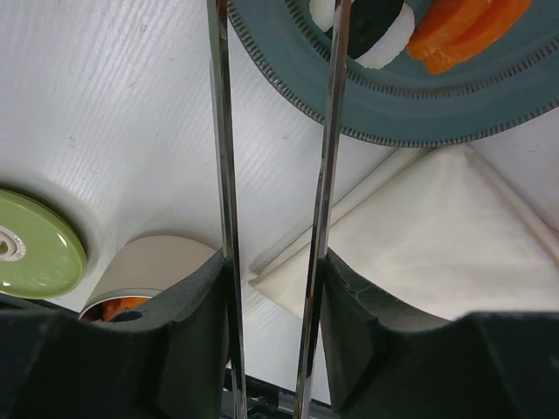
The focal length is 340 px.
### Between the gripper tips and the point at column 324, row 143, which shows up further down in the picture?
The gripper tips

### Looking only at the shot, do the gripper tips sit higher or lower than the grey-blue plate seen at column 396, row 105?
Lower

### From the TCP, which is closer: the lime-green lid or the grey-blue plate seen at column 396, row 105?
The grey-blue plate

